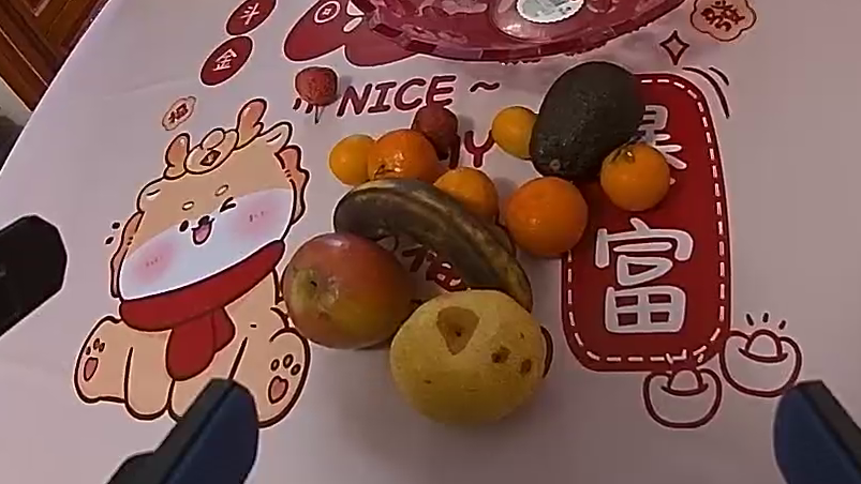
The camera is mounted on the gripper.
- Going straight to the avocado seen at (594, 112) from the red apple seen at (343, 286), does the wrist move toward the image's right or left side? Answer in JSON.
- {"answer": "right"}
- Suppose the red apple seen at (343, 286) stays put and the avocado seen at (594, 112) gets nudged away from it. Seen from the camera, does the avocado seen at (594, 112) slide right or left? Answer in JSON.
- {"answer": "right"}
